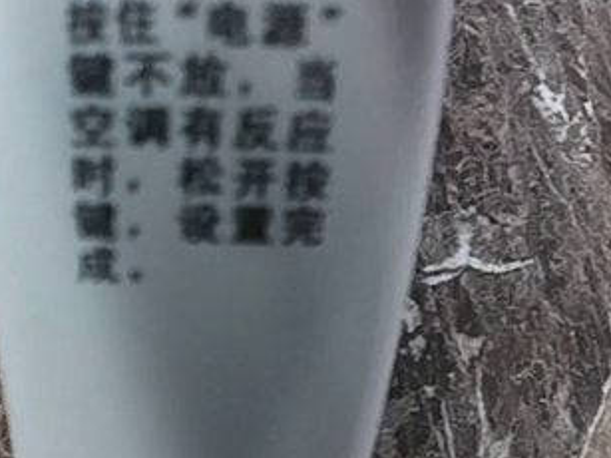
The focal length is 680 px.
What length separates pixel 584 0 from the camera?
1.339ft

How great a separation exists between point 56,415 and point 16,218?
0.048ft

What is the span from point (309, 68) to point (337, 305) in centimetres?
1.5

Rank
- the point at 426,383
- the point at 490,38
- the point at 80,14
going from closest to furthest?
the point at 80,14 < the point at 426,383 < the point at 490,38

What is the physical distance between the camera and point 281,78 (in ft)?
0.117

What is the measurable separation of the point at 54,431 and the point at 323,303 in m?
0.021

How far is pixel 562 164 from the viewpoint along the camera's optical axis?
1.174ft

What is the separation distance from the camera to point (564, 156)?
36.0cm

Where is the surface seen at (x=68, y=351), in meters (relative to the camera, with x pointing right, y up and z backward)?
(-0.015, -0.008, -0.041)

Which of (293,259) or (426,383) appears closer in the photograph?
(293,259)

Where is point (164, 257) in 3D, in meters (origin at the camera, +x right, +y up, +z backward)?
(-0.008, -0.002, -0.039)

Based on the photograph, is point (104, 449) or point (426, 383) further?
point (426, 383)

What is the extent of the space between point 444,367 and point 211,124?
274 mm

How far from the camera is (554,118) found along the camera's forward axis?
1.192 ft

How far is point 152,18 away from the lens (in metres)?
0.033

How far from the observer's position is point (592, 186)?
0.366 m

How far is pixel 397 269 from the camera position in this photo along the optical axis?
0.044m

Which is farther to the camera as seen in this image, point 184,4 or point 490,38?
point 490,38

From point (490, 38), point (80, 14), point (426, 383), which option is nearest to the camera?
point (80, 14)

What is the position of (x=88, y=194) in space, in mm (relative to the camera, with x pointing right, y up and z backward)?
(-12, 2, -36)

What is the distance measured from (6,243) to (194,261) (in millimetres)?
11

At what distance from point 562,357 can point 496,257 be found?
65 mm

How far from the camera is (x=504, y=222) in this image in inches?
12.91
